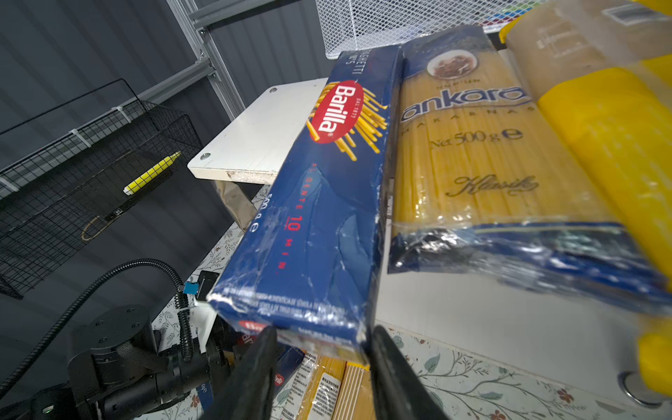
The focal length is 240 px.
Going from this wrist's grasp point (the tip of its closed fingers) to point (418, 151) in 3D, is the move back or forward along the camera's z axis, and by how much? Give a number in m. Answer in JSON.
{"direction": "forward", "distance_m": 0.047}

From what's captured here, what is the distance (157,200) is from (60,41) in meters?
0.33

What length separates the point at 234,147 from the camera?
0.27 metres

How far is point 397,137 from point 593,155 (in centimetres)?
9.6

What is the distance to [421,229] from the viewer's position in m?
0.11

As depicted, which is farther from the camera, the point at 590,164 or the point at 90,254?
the point at 90,254

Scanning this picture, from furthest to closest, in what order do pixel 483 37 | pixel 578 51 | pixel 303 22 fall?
pixel 303 22 → pixel 483 37 → pixel 578 51

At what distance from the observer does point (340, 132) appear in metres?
0.15

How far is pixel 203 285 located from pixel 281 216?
26.9cm

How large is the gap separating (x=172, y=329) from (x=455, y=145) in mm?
670

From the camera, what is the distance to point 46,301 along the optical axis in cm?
46.3

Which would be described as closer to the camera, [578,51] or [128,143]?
[578,51]

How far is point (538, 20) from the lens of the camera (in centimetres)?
20.1

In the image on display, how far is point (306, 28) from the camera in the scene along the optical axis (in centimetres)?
51.4

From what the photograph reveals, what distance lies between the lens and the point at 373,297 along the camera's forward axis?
85 mm

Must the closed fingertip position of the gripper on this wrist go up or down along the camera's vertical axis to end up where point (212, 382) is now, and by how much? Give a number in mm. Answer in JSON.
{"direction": "down", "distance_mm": 161}

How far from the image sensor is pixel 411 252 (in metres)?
0.11

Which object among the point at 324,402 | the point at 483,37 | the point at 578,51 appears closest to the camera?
the point at 578,51

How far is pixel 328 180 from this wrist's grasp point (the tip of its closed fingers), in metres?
0.07

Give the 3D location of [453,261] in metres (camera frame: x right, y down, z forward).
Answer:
(0.056, 0.023, 0.102)

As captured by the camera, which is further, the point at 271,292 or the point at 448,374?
the point at 448,374

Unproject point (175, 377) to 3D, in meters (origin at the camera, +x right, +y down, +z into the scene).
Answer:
(-0.183, 0.201, 0.292)

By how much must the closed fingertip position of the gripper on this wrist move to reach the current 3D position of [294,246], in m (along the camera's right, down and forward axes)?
(-0.011, -0.034, 0.004)

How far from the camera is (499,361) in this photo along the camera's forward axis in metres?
0.30

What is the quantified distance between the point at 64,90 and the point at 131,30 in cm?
18.8

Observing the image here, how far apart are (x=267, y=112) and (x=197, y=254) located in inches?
22.72

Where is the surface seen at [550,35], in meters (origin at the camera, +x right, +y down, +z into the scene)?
(0.176, -0.123, 0.182)
